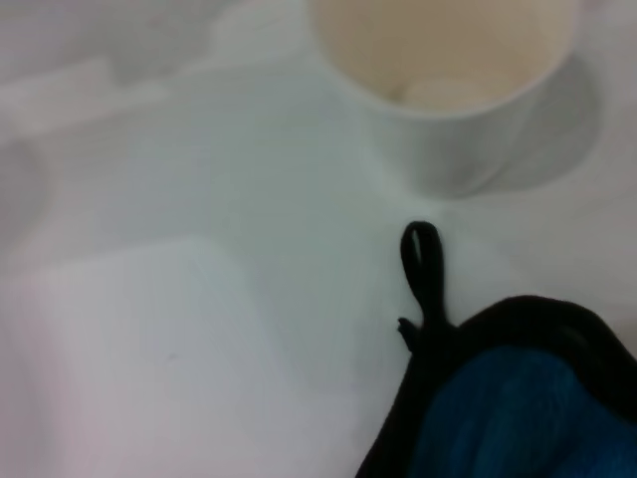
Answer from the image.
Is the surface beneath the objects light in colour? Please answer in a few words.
Yes, it is light.

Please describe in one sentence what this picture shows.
A white cup and part of a blue fabric item with black trim and a hanging loop are on a white surface.

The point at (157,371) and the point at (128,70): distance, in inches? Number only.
5.5

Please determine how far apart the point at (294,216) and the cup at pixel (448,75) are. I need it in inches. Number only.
3.3

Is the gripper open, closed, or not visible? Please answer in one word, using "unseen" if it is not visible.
Unseen

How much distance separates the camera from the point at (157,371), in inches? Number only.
9.2

